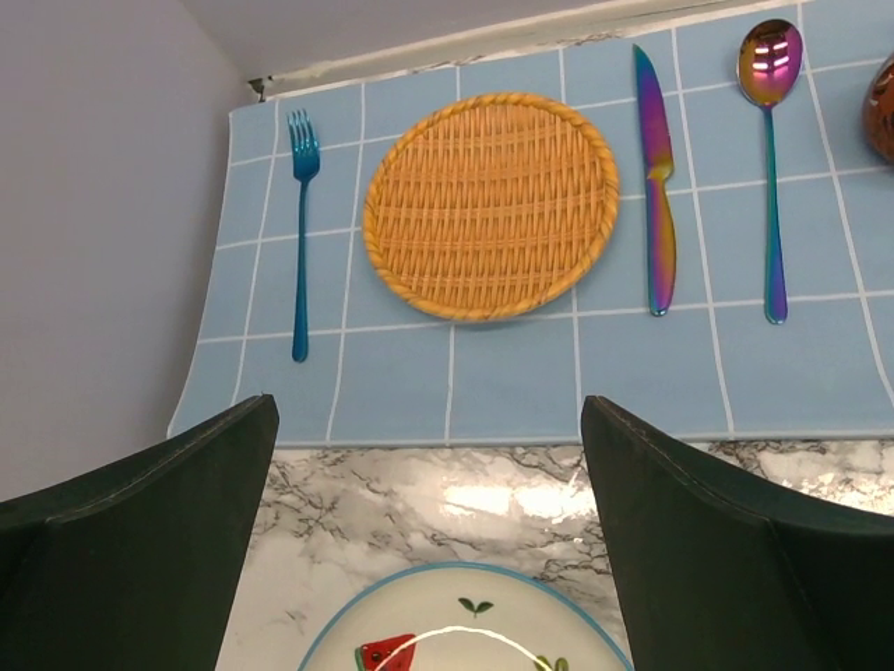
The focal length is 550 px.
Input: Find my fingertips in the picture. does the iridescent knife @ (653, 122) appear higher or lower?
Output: Higher.
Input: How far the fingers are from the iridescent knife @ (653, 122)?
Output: 0.33 m.
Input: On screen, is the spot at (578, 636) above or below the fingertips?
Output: Below.
